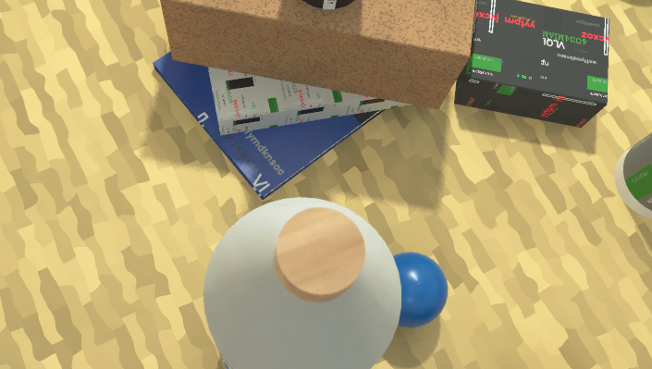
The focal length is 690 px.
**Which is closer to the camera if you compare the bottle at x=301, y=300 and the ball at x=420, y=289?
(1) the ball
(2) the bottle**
2

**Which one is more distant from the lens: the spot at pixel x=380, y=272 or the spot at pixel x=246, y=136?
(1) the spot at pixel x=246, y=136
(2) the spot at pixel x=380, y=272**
1

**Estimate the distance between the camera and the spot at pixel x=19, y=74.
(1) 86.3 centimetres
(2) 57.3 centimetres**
2

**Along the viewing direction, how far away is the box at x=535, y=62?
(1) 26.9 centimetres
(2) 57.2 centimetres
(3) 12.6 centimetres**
2

